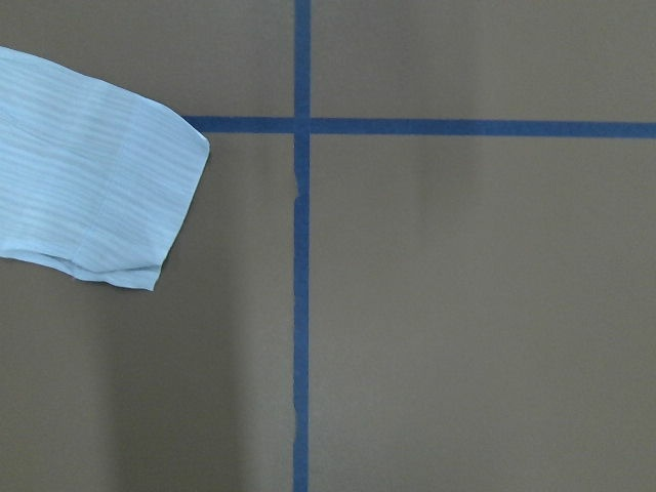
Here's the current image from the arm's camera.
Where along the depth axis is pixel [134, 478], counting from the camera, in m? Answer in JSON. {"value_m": 0.31}
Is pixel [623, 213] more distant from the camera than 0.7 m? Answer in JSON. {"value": false}
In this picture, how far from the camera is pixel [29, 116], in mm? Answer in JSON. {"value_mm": 289}
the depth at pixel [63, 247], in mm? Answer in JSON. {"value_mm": 292}
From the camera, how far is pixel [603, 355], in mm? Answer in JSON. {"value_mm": 315}
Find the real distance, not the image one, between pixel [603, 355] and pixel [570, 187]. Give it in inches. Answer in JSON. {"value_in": 5}
